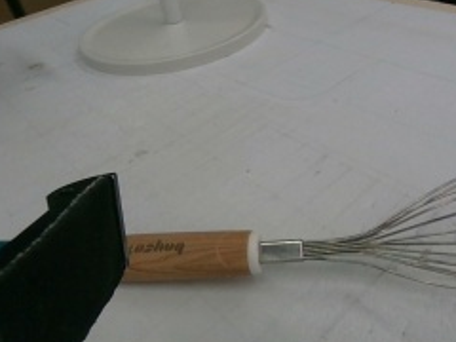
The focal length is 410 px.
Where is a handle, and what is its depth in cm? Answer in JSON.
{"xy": [215, 253], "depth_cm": 18.9}
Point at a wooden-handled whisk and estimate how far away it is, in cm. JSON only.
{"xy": [441, 244], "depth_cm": 19.8}
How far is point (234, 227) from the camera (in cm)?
22.9
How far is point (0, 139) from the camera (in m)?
0.330
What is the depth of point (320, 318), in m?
0.177
